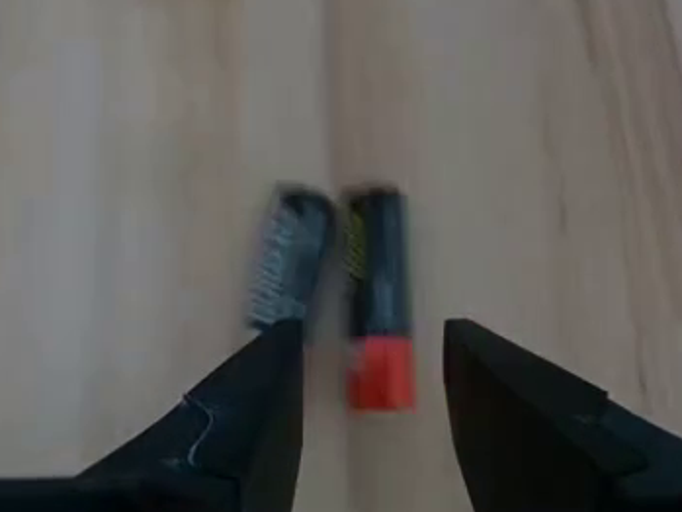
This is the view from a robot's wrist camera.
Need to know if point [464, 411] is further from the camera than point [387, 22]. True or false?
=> False.
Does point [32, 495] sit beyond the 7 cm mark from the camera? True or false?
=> False.
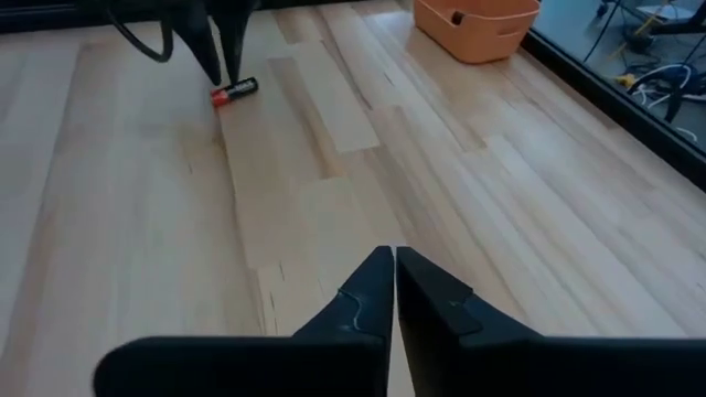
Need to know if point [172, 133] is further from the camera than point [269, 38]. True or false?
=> False.
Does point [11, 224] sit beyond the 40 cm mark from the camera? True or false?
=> False.
